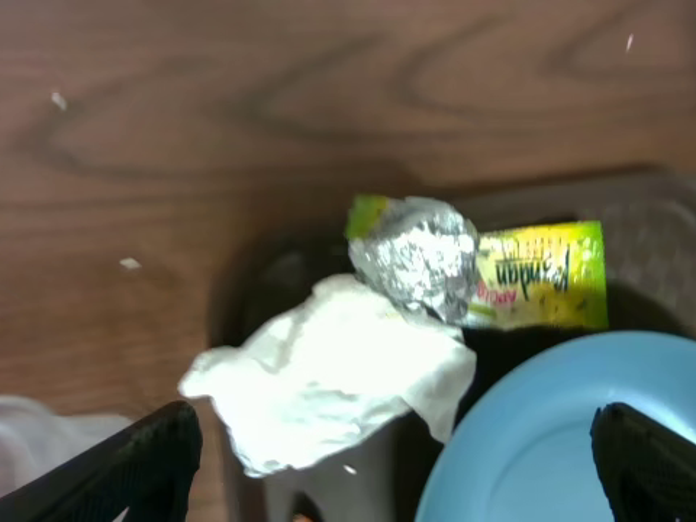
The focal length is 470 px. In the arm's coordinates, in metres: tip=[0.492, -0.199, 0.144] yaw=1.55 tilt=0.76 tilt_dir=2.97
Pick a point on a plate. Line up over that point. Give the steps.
Plate: at (515, 471)
Spot straight below the gripper: (358, 412)
Offset right in the image ~ 0.079 m
Offset up in the image ~ -0.027 m
Image right, in the arm's axes = (cos(yaw), sin(yaw)) = (cos(1.55), sin(1.55)) = (0.021, 1.000)
Image up, in the arm's axes = (-sin(yaw), cos(yaw)) = (-1.000, 0.021)
Move = offset right * image right + offset up * image up = 0.079 * (0.021, 1.000) + (-0.027) * (-1.000, 0.021) = (0.029, 0.078) m
Target = tip + move = (0.492, -0.199) + (0.029, 0.078) = (0.521, -0.121) m
Length of the move = sqrt(0.029**2 + 0.078**2) = 0.083 m
Lined up before the move (within 0.02 m)? 0.083 >= 0.02, so no
